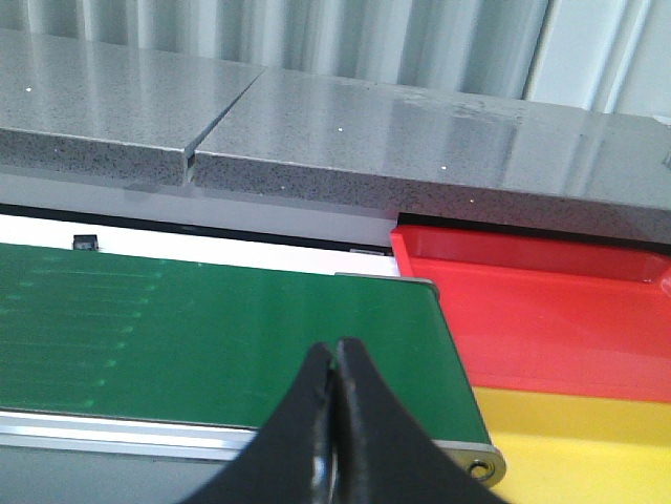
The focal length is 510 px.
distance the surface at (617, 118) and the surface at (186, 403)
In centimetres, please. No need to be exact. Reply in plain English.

Estimated: 103cm.

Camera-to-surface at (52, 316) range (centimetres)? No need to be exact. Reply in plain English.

30cm.

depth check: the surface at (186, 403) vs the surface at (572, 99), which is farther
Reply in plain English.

the surface at (572, 99)

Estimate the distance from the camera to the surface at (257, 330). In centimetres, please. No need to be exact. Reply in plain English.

31cm.

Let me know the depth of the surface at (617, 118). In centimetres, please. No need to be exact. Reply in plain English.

Maybe 101cm.

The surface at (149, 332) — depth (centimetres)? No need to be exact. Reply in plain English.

The depth is 30cm.

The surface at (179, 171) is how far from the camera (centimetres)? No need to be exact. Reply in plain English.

52cm.

